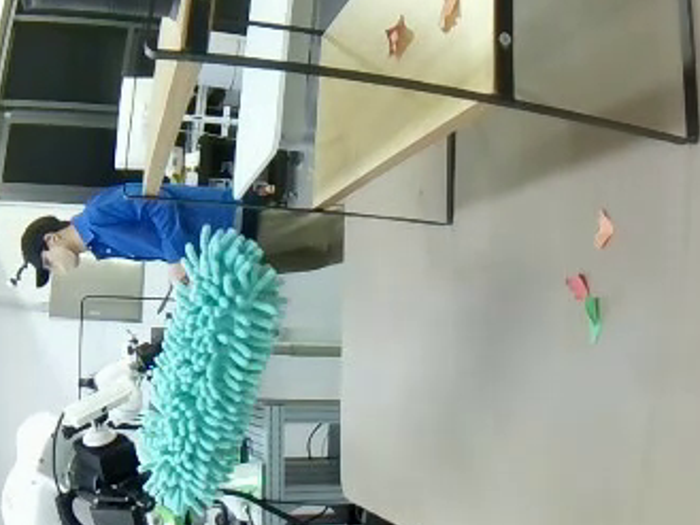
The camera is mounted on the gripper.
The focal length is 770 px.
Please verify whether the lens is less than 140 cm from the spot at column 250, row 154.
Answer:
nope
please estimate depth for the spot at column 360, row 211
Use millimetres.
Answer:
1173 mm
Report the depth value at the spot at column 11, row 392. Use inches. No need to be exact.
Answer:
204 in
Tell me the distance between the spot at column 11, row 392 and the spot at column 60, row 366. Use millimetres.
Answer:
423 mm
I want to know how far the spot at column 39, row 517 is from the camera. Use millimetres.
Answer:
847 mm
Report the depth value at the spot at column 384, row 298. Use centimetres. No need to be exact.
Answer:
106 cm
